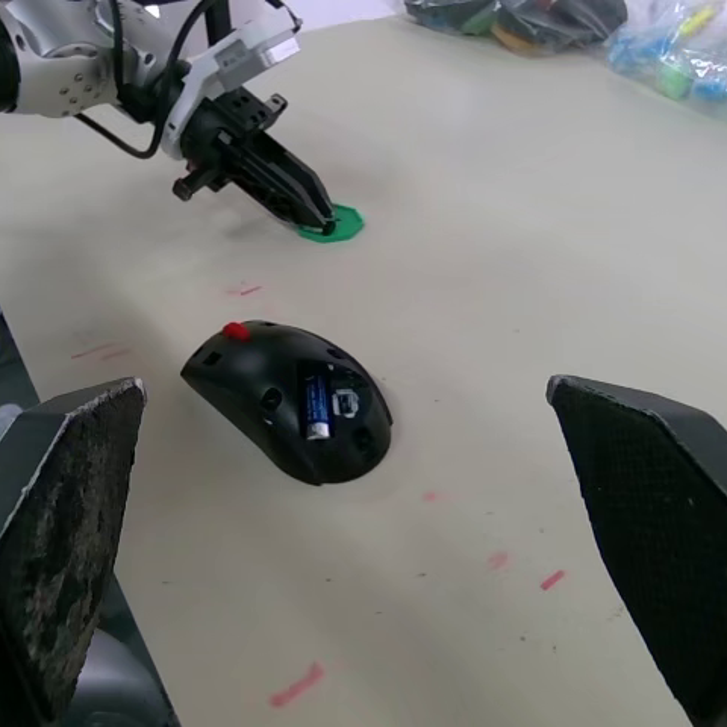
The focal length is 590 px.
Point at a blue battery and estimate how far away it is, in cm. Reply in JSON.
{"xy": [317, 400], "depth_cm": 25.6}
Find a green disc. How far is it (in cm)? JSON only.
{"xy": [347, 218], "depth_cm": 41.2}
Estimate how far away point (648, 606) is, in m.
0.076
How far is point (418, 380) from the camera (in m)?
0.297
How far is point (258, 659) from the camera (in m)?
0.199
